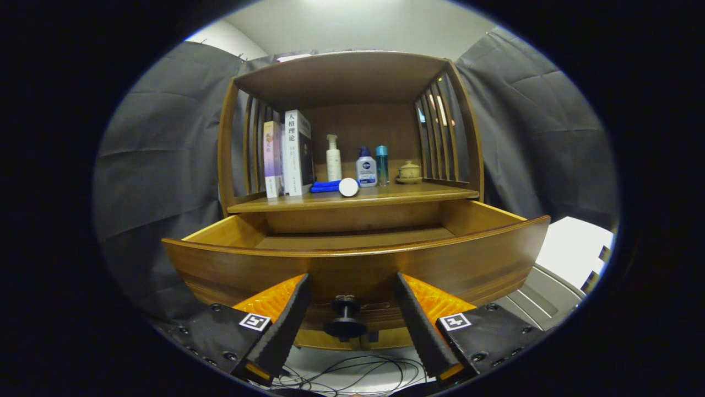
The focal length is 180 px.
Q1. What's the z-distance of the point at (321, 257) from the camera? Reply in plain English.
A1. Measured from the camera, the point at (321, 257) is 5.4 in away.

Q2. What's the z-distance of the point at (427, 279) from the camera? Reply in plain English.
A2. Measured from the camera, the point at (427, 279) is 5.7 in away.

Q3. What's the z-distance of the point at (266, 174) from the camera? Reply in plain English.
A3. Measured from the camera, the point at (266, 174) is 17.1 in away.

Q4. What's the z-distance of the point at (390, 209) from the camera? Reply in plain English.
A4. Measured from the camera, the point at (390, 209) is 18.7 in away.

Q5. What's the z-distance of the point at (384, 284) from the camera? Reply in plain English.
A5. Measured from the camera, the point at (384, 284) is 5.7 in away.

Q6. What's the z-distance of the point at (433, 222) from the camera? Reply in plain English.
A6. Measured from the camera, the point at (433, 222) is 19.0 in away.

